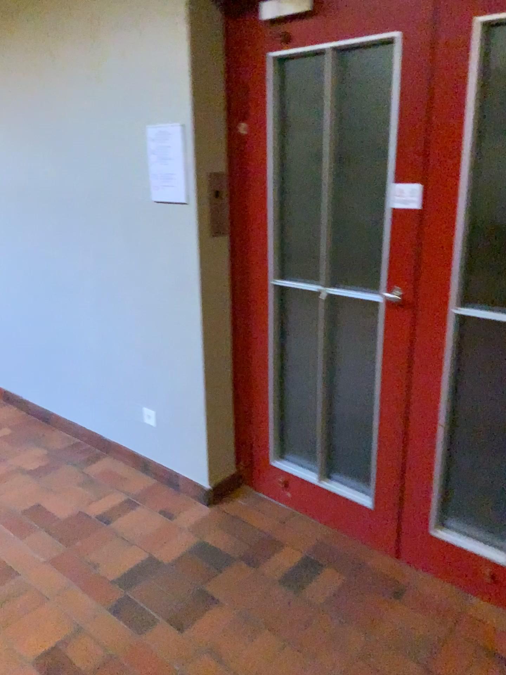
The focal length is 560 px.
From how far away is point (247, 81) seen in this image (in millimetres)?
2238

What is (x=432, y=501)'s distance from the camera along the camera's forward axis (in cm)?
212

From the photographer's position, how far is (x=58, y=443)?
324 cm

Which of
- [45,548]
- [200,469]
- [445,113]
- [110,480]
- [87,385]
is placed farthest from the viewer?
[87,385]

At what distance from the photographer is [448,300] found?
1.90m

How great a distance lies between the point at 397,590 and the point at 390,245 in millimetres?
1290

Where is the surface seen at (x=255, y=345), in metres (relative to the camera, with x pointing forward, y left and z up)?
(2.50, -0.02, -0.07)

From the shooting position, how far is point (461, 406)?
2066mm

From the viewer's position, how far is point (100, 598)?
2.10 metres

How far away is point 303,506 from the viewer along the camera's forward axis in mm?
2562

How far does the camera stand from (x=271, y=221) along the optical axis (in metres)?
2.36

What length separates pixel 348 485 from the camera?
2.45 meters

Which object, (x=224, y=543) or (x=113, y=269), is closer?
(x=224, y=543)

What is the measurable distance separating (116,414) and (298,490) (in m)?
1.08

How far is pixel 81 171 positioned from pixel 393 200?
5.09 feet

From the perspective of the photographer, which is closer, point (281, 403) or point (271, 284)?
point (271, 284)

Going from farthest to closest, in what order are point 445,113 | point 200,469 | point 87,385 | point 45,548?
point 87,385 → point 200,469 → point 45,548 → point 445,113

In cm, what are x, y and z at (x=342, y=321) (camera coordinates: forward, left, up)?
(409, -66, 6)

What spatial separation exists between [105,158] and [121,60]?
0.42 metres

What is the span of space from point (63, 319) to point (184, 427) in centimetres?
102

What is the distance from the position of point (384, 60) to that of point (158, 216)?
1098 millimetres

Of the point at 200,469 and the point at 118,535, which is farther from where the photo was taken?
the point at 200,469

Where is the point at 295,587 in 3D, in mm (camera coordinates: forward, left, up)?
(2135, -165, -981)
